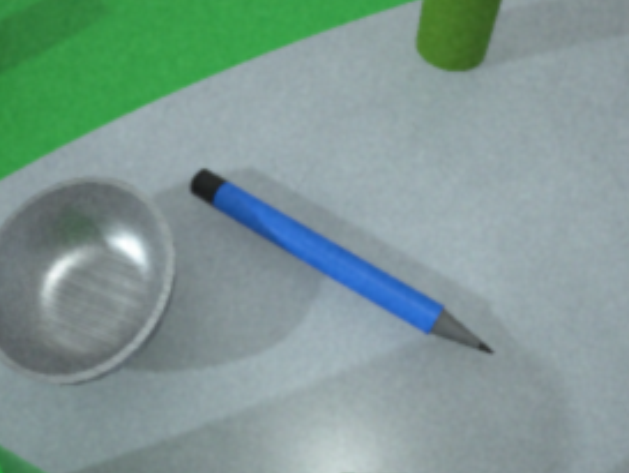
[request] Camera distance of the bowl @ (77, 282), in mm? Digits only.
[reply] 237
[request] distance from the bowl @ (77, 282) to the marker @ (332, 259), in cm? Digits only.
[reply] 10.9
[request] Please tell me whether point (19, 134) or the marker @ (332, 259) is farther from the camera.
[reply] point (19, 134)
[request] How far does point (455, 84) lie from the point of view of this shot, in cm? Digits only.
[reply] 28.6
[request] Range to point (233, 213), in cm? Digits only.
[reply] 24.3
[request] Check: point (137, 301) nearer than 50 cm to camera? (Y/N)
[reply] Y
